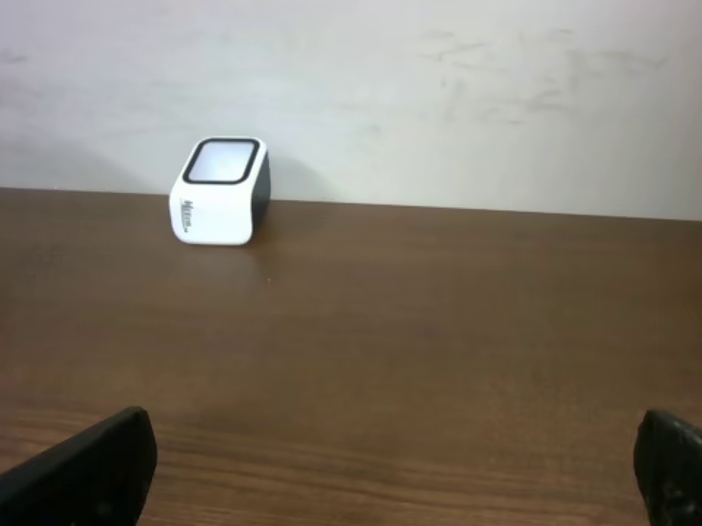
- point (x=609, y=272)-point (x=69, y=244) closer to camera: point (x=609, y=272)
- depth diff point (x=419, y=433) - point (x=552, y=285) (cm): -14.7
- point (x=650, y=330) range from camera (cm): 38.6
